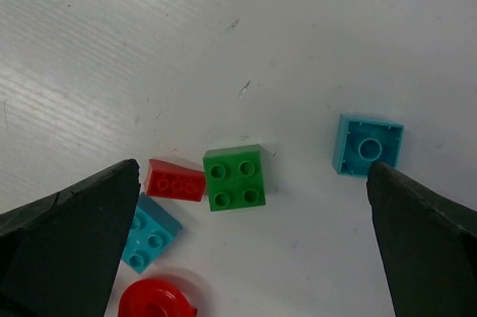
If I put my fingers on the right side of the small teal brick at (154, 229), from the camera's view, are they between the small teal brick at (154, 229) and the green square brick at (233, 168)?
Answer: yes
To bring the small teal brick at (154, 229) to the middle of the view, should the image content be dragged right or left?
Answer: right
